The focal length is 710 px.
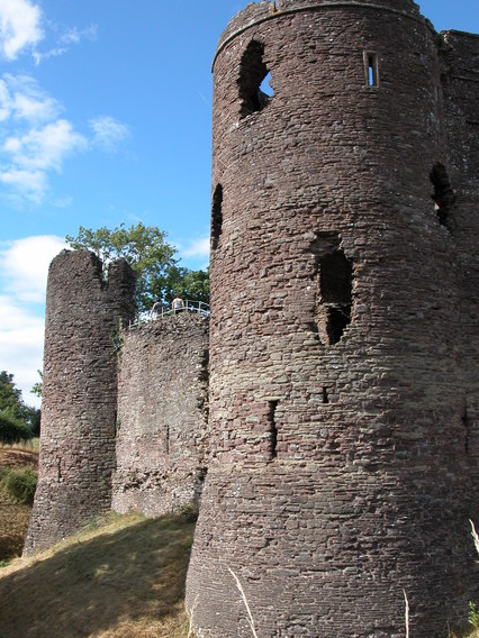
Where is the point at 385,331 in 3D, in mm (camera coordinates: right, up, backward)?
(2246, -199, -11008)

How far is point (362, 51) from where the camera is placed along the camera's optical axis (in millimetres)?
12096

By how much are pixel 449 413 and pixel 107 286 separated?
43.4 feet

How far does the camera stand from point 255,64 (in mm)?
13219

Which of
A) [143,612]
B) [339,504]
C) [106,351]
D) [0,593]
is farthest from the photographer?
[106,351]

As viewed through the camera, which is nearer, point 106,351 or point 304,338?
point 304,338

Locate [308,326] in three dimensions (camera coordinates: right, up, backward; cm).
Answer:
(108, -11, -1110)

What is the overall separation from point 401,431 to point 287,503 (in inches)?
79.4

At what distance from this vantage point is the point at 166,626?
11.9 m

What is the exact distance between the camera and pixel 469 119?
47.0 feet

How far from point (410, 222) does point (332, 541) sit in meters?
5.20

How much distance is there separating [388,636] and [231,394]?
4.27 m

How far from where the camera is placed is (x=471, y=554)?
10.8m

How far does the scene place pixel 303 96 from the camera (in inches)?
472

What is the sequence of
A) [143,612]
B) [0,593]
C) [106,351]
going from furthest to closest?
[106,351] > [0,593] > [143,612]

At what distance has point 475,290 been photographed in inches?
524

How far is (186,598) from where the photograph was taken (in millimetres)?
12123

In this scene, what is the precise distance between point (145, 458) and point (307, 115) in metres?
10.8

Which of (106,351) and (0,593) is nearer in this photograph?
(0,593)

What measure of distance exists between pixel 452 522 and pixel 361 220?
191 inches

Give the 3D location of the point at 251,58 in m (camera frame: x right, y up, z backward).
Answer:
(0.22, 4.80, -13.15)

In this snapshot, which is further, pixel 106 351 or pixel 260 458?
pixel 106 351

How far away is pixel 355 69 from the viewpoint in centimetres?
1201
